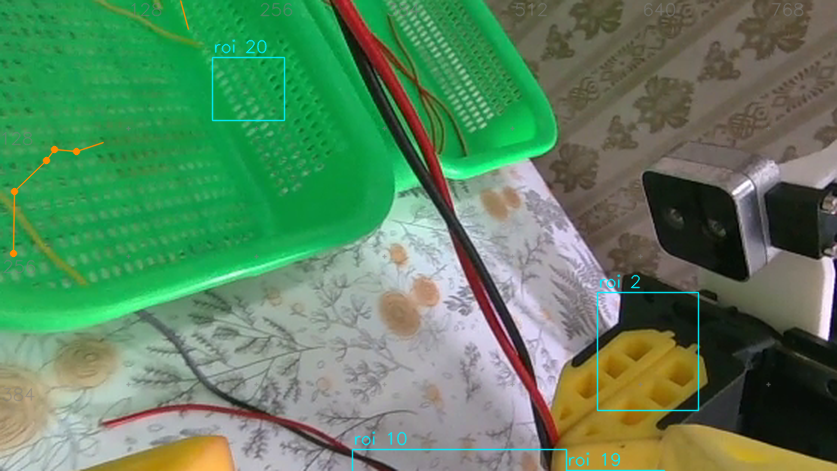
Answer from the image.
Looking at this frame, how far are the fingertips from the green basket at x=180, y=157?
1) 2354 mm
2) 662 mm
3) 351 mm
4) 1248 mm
3

